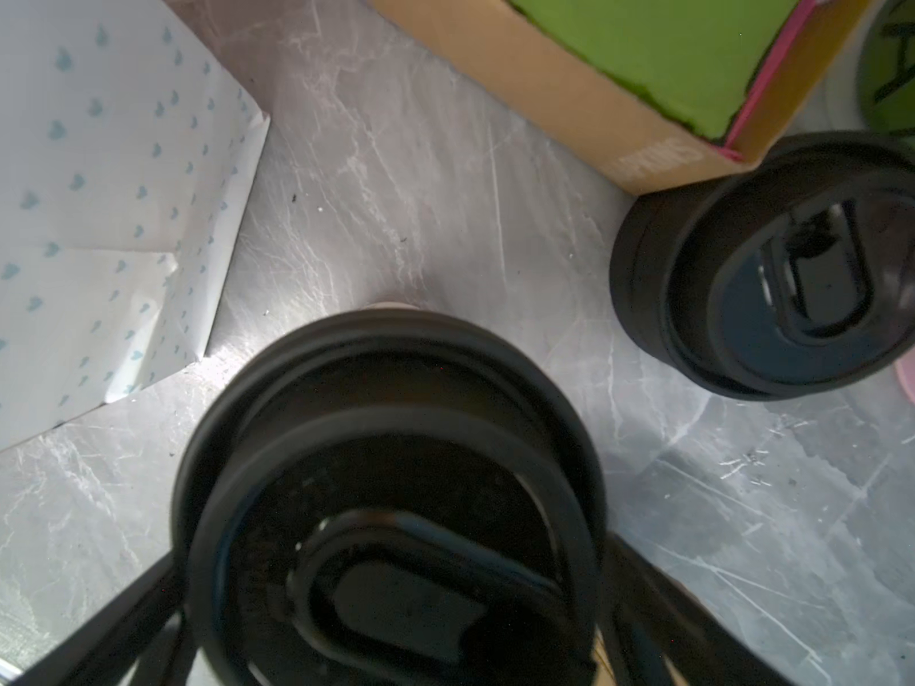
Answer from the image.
**Question:** Does the right side of the frame lie nearer to the box at (639, 148) than the left side does?
**Answer:** yes

**Question:** Which side of the green napkin at (681, 51) would you tap to send it away from the middle of the picture, left or right?
**Answer:** left

